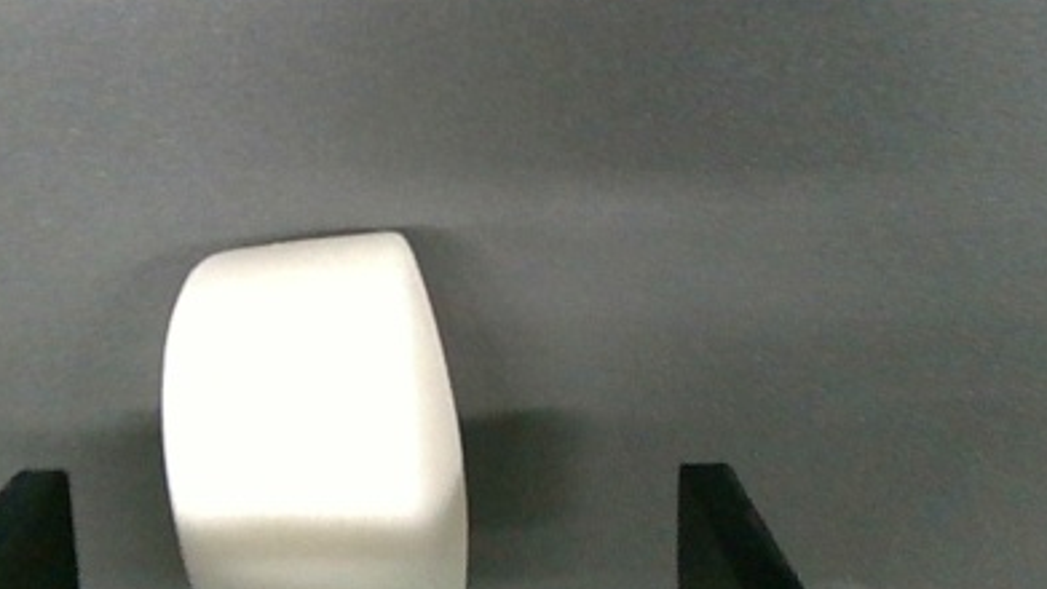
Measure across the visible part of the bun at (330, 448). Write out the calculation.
Actual size ≈ 4.0 cm
Opposite edges: (164, 469), (459, 432)
Size in pixels = √((459 − 164)² + (469 − 432)²) = 297 px
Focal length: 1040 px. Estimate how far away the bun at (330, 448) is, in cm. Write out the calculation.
Distance from the camera = focal length × actual size ÷ size in pixels = 1040 × 4.0 ÷ 297 = 14.0 cm
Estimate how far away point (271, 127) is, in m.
0.155
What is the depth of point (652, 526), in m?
0.172
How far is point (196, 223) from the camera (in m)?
0.159
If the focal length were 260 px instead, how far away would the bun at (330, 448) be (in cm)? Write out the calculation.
Distance from the camera = focal length × actual size ÷ size in pixels = 260 × 4.0 ÷ 297 = 3.5 cm
